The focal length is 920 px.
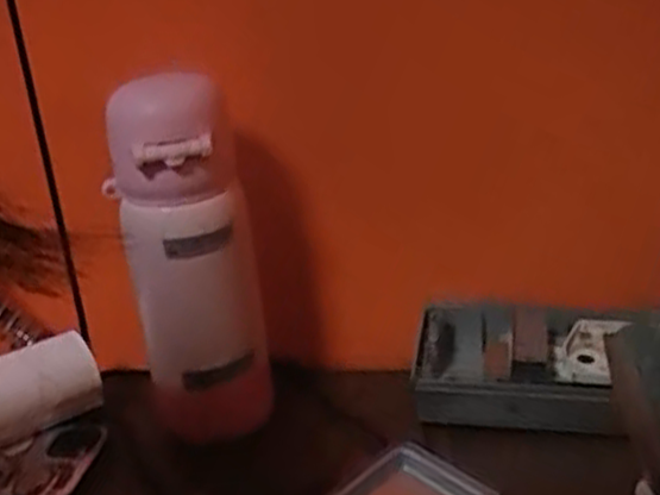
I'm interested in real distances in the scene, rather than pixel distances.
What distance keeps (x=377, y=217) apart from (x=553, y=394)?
5.52 inches

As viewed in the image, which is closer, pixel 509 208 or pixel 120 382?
pixel 509 208

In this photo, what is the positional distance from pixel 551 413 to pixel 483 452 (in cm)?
4.4

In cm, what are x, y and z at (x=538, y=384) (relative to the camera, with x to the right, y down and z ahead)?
(11.6, 7.7, 51.2)

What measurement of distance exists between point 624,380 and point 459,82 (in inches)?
10.36

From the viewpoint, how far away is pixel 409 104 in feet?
1.12

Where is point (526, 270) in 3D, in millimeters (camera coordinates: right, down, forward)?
(100, 12, 470)

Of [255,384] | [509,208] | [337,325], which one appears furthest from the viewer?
[337,325]

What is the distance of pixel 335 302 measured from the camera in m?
0.62

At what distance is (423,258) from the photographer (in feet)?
1.67

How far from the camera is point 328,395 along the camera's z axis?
0.58 m

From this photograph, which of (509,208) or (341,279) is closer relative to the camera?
(509,208)

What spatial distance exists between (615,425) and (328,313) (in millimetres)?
224

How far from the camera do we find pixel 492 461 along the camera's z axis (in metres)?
0.51

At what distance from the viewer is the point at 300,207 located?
22.99 inches

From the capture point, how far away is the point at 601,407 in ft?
1.62

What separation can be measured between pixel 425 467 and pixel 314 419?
0.294 ft

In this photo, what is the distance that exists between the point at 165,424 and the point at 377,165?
9.47 inches

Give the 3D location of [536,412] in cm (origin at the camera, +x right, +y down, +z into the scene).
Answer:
(11.5, 9.2, 51.2)

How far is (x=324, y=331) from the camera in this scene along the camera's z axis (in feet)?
2.20

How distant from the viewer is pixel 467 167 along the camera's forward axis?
1.194 feet

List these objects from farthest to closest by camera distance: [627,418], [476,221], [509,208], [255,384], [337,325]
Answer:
[337,325], [255,384], [627,418], [476,221], [509,208]

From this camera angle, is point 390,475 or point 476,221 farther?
point 390,475
